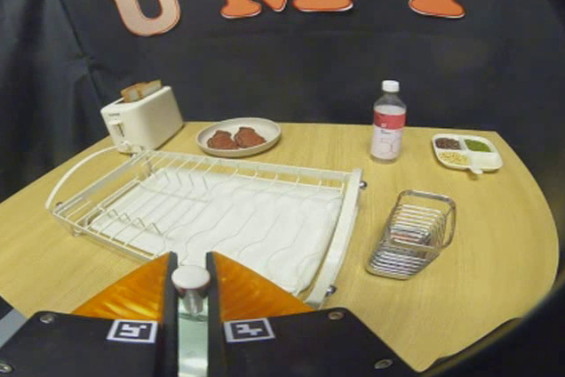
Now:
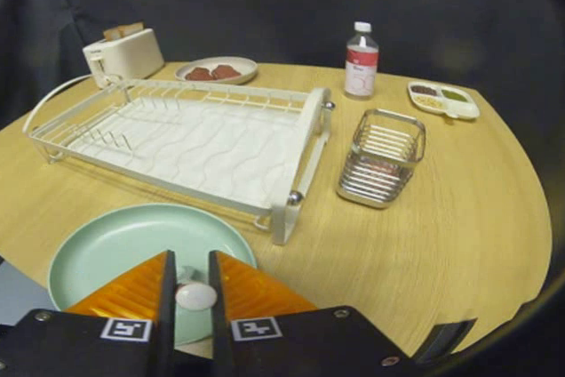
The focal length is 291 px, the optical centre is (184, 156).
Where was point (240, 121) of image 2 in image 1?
[269, 194]
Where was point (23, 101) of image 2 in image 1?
[40, 160]
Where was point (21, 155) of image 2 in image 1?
[42, 221]
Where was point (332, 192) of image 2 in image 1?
[361, 268]
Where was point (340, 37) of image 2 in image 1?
[362, 90]
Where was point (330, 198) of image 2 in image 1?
[358, 274]
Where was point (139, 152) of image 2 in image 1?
[168, 229]
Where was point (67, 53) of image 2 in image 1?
[83, 108]
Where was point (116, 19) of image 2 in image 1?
[132, 70]
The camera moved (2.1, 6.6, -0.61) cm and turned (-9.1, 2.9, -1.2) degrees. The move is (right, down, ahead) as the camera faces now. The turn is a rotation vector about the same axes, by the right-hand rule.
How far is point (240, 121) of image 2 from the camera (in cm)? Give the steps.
Match in image 1: (269, 194)
Lens distortion: too large to triangulate
Estimated depth ≈ 47.5 cm
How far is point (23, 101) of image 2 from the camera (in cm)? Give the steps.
Match in image 1: (40, 160)
Lens distortion: too large to triangulate
Estimated depth ≈ 106.5 cm
